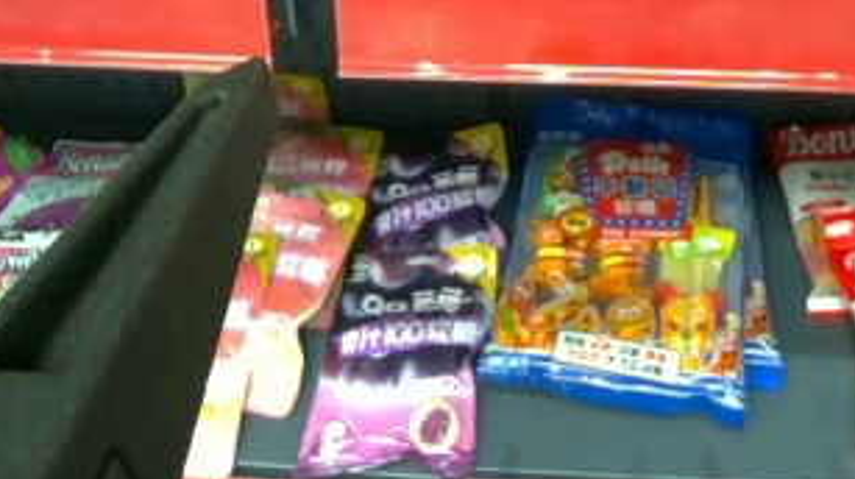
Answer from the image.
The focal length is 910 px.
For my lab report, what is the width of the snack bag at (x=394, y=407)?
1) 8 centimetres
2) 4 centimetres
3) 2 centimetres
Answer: 1)
